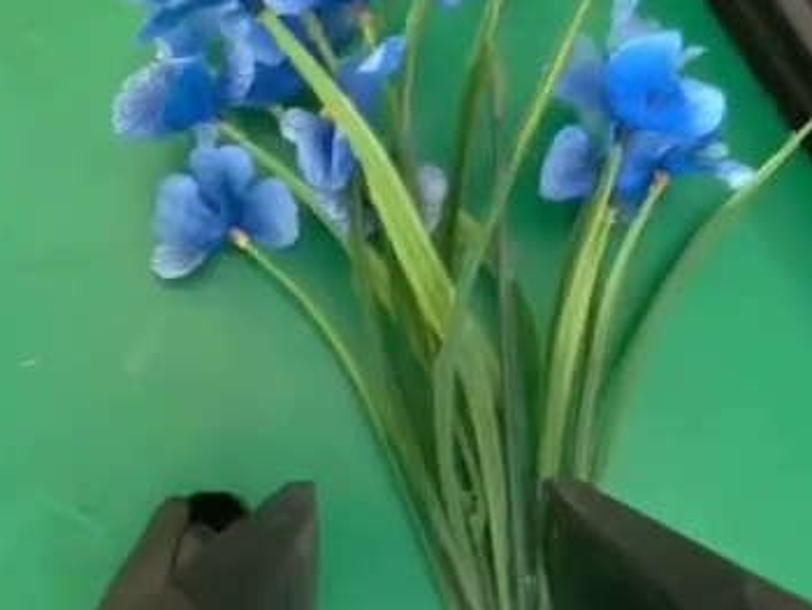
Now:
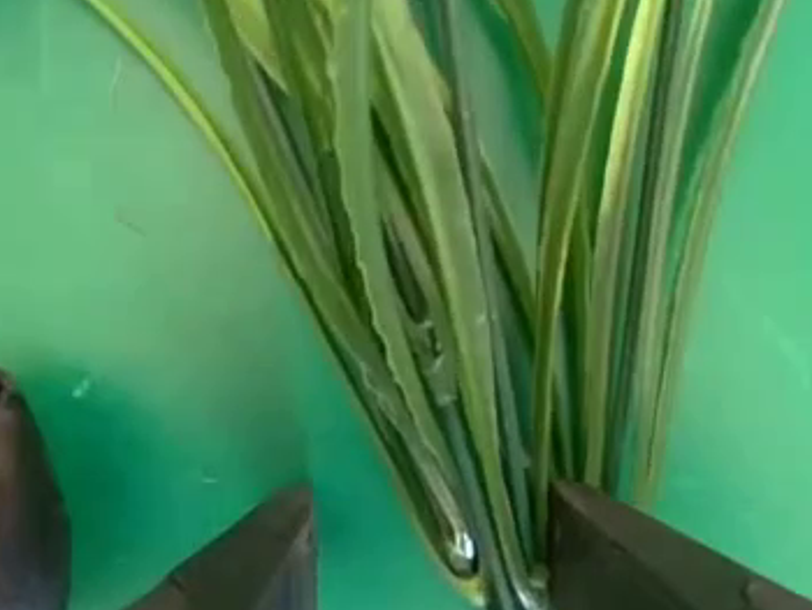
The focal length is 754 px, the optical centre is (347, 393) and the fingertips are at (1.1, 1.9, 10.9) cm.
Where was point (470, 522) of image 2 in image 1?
out of view
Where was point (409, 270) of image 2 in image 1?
[463, 462]
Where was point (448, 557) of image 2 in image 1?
out of view
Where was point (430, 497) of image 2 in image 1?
[463, 596]
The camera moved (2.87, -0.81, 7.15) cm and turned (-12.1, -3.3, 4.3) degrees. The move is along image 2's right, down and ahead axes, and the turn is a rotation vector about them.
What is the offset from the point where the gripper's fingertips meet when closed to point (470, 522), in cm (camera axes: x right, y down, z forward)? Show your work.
Match in image 1: out of view, so can't triangulate
Depth by eye: about 10.7 cm
Right of the camera = (x - centre x) * depth / focal length = (470 - 347) * 10.7 / 754 = 1.7 cm
Down from the camera = (y - centre y) * depth / focal length = (522 - 393) * 10.7 / 754 = 1.8 cm
From the fingertips = (right, down, depth) - fingertips = (1.7, 1.8, 10.7) - (1.1, 1.9, 10.9) = (0.6, -0.1, -0.2) cm
Between the fingers? yes
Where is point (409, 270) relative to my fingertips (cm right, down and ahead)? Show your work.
Match in image 1: (463, 462)
Lens distortion: small
Corrected for the turn = (463, 462) rotated by (12.1, 3.3, -4.3) degrees = (508, 291)
Disparity in x = 508 - 409 = 99 px
Pixels from centre = 508 - 347 = 161 px
Depth = (focal length * move right - pixels from centre * move ahead) / disparity = (754 * 2.87 - 161 * 7.15) / 99 = (2163.98 - 1151.15) / 99 = 1012.83 / 99 = 10.2 cm
Right of the camera = (x - centre x) * depth / focal length = (409 - 347) * 10.2 / 754 = 0.8 cm
Down from the camera = (y - centre y) * depth / focal length = (270 - 393) * 10.2 / 754 = -1.7 cm
From the fingertips = (right, down, depth) - fingertips = (0.8, -1.7, 10.2) - (1.1, 1.9, 10.9) = (-0.3, -3.6, -0.7) cm
Between the fingers? no
